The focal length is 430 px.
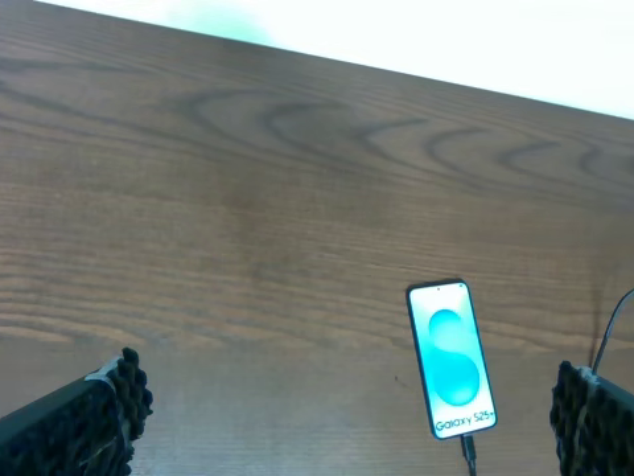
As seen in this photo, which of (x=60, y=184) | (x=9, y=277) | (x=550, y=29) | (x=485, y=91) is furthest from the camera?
(x=485, y=91)

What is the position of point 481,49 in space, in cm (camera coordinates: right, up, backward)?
(20.2, 23.2, -51.0)

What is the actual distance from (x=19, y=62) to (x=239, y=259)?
11.90 inches

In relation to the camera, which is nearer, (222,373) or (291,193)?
(222,373)

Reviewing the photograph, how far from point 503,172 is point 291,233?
296mm

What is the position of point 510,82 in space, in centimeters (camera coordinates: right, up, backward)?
(26.5, 21.2, -56.4)

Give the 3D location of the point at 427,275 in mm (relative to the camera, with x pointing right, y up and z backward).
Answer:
(127, -43, -483)

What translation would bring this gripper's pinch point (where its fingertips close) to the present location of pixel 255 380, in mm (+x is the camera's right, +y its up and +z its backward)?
(-65, -102, -323)

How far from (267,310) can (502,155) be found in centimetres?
36.7

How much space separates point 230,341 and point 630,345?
0.49m

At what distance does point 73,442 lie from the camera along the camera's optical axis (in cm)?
7.9

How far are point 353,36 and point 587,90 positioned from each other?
0.34m

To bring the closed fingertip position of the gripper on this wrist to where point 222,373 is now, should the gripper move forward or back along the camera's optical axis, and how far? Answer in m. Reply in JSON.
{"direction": "forward", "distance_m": 0.319}

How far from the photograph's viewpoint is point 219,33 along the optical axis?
51.3 cm

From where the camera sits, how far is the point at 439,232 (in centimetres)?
50.2

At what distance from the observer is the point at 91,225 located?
1.411ft

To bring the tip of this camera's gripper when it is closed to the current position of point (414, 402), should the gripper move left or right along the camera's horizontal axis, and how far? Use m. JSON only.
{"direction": "right", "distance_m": 0.094}

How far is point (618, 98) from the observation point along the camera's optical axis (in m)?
0.58

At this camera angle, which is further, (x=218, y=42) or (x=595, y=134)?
(x=595, y=134)

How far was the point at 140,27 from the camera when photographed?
501 mm

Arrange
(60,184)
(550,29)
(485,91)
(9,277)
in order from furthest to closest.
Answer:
(485,91), (550,29), (60,184), (9,277)

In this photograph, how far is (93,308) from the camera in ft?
1.34

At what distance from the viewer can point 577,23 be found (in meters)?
0.46

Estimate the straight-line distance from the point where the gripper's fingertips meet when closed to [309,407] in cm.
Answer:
35.1

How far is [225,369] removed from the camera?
415 mm

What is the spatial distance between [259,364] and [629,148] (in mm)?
613
